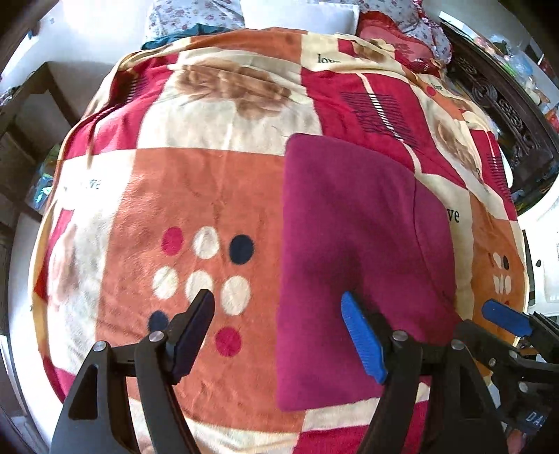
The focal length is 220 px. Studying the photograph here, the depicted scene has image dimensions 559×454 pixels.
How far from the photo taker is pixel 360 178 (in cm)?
18.2

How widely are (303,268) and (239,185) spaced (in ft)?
0.44

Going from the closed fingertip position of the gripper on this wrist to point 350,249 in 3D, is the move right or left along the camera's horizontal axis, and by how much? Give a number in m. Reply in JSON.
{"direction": "right", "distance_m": 0.059}

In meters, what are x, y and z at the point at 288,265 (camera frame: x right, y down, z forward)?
(0.008, 0.025, 0.168)

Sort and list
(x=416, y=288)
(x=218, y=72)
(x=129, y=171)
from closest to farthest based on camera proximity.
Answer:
1. (x=416, y=288)
2. (x=129, y=171)
3. (x=218, y=72)

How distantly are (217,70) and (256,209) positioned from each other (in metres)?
0.25

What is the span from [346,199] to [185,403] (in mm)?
273

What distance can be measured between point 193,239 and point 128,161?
0.516 feet

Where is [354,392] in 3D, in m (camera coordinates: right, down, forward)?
(0.066, 0.136, 0.139)

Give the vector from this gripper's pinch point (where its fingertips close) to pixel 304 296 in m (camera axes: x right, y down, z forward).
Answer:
(0.020, 0.012, 0.029)

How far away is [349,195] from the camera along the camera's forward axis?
177mm

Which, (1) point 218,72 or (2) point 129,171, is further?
(1) point 218,72

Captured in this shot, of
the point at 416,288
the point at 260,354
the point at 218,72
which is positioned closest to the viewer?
the point at 416,288

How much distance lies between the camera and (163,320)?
0.20m

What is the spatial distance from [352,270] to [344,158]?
0.10m

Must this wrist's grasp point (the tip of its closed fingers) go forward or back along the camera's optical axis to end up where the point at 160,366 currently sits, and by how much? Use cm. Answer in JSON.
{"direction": "back", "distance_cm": 7.4}

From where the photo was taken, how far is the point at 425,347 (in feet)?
0.21

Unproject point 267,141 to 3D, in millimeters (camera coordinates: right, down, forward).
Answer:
(-13, -113, 242)

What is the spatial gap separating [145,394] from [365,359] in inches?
3.34

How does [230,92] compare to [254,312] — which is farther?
[230,92]

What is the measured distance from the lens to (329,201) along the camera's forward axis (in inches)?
6.89

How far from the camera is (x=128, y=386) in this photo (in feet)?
0.54

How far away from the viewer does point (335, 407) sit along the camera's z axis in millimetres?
176

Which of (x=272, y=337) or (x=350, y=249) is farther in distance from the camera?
(x=272, y=337)

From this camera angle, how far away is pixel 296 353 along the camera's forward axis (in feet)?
0.50

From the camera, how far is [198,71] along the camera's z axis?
262 mm

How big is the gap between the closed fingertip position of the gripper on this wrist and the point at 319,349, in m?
0.07
